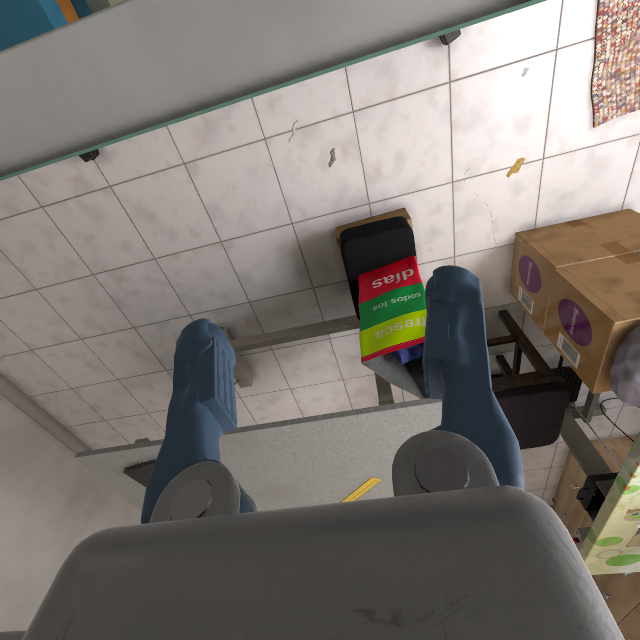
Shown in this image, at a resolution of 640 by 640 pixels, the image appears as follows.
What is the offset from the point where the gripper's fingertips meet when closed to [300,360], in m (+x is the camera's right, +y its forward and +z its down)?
(-0.102, 1.601, 0.211)

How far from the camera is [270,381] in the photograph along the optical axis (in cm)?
182.2

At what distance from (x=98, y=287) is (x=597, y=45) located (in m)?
1.955

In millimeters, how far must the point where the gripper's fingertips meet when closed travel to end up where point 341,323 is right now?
1278

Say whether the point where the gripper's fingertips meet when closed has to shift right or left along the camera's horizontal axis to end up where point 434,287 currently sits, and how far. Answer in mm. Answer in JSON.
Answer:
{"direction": "right", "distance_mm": 34}

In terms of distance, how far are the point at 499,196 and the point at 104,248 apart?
1.550 metres

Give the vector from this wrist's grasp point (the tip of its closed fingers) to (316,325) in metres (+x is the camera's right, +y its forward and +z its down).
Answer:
(-0.016, 1.309, 0.025)

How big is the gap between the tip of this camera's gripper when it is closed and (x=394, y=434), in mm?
795

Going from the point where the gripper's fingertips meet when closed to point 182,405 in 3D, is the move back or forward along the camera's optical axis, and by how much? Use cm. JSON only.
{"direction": "back", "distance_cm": 2.9}

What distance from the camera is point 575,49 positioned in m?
0.963

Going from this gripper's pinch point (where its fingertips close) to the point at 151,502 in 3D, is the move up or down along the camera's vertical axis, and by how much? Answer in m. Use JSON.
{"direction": "down", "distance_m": 0.041}

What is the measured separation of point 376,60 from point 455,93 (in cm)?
26.5

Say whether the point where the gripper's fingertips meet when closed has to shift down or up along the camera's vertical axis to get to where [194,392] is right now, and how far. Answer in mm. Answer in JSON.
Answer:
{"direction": "down", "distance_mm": 22}

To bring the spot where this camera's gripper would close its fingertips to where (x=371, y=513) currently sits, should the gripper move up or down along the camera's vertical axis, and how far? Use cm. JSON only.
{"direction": "down", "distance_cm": 2.7}

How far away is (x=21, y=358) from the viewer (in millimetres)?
1746

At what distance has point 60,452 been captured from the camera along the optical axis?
80.71 inches

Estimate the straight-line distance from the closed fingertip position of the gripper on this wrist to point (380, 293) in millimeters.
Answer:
928

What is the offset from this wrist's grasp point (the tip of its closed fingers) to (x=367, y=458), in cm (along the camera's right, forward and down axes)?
(12.8, 78.5, 37.8)

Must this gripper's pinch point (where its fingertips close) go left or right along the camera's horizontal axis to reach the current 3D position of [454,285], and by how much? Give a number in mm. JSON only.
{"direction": "right", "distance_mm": 39}

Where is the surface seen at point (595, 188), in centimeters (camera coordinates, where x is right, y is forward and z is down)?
(98.6, 119.2, -47.0)
